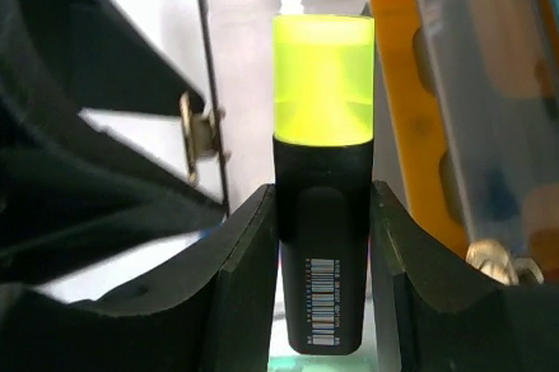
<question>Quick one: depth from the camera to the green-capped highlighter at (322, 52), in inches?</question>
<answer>Around 4.8 in.</answer>
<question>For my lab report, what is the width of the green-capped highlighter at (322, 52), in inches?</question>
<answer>Roughly 1.0 in.</answer>
